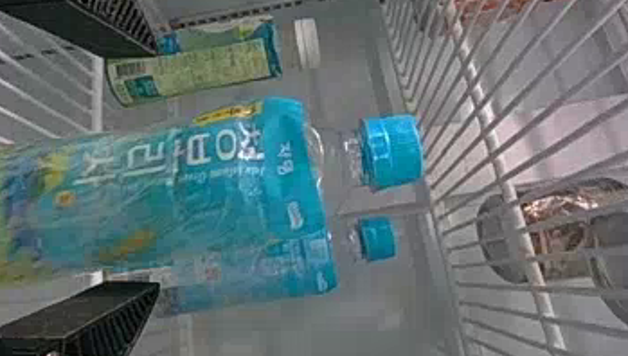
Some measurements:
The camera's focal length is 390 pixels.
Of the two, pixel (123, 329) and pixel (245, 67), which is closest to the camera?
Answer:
Pixel (123, 329) is the nearer one.
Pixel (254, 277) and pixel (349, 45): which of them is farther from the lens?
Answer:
Pixel (349, 45), by depth.
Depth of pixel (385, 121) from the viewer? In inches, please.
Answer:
Approximately 6.6 inches.
